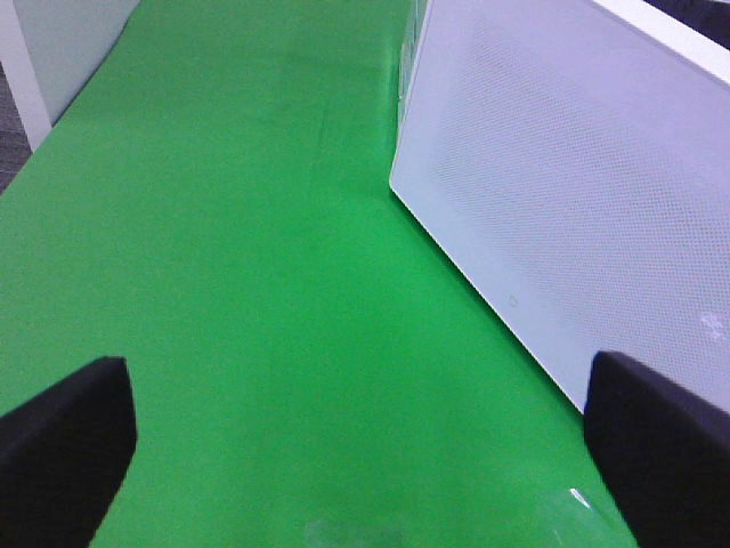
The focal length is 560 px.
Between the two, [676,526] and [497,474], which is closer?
[676,526]

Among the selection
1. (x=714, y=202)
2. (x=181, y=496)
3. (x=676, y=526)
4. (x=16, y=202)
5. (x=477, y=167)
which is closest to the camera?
(x=676, y=526)

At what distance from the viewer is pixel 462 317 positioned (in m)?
0.456

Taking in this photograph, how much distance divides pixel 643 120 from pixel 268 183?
0.339 metres

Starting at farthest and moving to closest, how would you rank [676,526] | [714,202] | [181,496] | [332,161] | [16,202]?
[332,161] → [16,202] → [181,496] → [714,202] → [676,526]

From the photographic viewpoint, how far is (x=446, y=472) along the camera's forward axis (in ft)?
1.215

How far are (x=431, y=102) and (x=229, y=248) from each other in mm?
206

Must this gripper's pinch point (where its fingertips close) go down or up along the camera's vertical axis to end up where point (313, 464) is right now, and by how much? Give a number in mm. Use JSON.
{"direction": "down", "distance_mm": 106}

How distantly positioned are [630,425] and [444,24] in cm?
35.8

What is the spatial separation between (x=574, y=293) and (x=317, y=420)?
0.628 feet

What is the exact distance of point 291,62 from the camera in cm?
68.9

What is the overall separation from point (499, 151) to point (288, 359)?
21.2cm

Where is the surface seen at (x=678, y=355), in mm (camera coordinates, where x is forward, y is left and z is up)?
(319, -177, -60)

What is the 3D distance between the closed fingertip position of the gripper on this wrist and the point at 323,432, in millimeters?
274

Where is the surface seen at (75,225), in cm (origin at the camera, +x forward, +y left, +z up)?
(47.5, 24.0, 2.0)

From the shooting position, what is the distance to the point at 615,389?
0.109m

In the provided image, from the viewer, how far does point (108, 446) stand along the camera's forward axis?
108mm

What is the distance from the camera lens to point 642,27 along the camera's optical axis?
0.282m

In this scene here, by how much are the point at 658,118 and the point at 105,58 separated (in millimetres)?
596

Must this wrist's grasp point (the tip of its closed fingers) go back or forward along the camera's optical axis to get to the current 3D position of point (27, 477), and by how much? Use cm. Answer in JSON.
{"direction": "back", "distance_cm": 3.7}

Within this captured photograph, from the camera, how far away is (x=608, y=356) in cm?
11.5

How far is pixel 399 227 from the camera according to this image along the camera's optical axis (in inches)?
20.40

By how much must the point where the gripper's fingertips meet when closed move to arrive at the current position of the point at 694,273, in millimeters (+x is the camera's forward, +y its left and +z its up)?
(174, -172, 19)

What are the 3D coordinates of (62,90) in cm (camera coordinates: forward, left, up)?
(57.8, 30.6, 16.1)

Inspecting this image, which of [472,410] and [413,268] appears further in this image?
[413,268]

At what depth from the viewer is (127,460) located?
0.117 meters

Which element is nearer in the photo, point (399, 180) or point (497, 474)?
point (497, 474)
